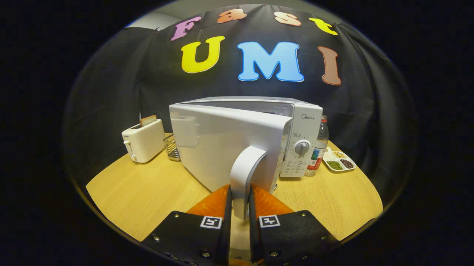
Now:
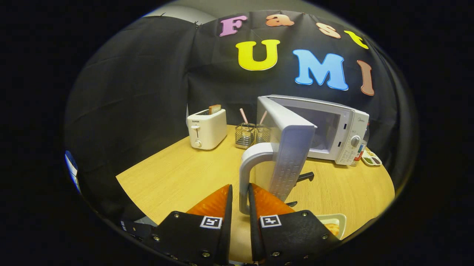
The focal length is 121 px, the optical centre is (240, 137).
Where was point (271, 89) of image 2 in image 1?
[214, 90]
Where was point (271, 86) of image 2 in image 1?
[213, 87]
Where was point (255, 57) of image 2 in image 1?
[197, 58]
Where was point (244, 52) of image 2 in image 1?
[188, 54]
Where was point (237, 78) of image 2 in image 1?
[181, 83]
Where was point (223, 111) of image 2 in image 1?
[158, 121]
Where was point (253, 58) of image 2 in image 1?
[195, 59]
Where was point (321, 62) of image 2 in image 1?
[270, 53]
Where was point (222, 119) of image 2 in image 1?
[157, 131]
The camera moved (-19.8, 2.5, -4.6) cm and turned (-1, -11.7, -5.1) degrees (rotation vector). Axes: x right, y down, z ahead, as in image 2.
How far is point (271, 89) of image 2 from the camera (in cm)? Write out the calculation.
Match in image 1: (214, 90)
Lens distortion: too large to triangulate
Depth by eye ≈ 70.3 cm
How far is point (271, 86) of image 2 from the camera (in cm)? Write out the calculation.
Match in image 1: (213, 87)
Lens distortion: too large to triangulate
Depth by eye ≈ 69.6 cm
